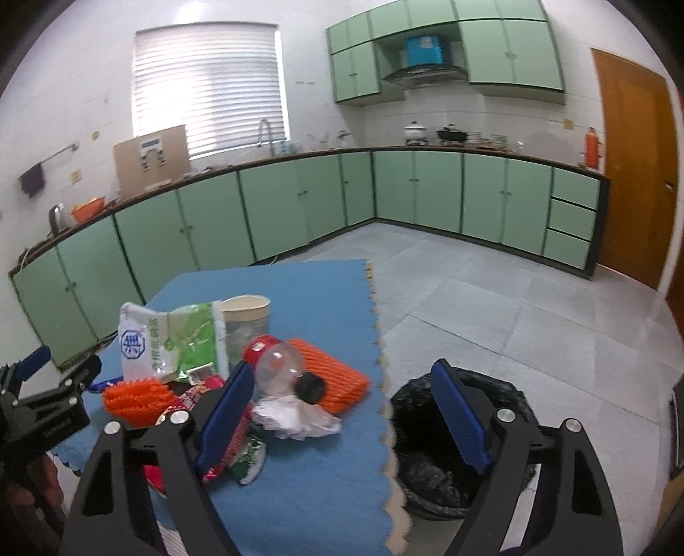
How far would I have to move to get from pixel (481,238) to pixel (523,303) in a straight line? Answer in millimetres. approximately 858 millimetres
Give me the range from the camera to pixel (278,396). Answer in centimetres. approximately 24.6 centimetres
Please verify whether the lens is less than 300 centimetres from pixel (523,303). yes
